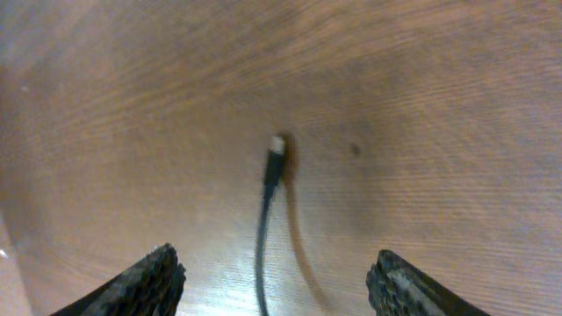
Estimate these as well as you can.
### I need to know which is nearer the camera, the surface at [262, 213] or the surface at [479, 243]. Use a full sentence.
Of the surface at [262, 213] and the surface at [479, 243], the lower depth value goes to the surface at [479, 243].

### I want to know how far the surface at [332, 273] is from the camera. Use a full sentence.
The photo places the surface at [332, 273] at a depth of 148mm.

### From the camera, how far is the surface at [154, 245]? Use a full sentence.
The surface at [154, 245] appears at a camera distance of 251mm.

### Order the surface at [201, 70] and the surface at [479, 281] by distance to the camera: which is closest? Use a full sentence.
Depth-wise, of the surface at [201, 70] and the surface at [479, 281], the nearer is the surface at [479, 281].

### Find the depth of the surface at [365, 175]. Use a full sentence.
The surface at [365, 175] lies at roughly 129mm from the camera.

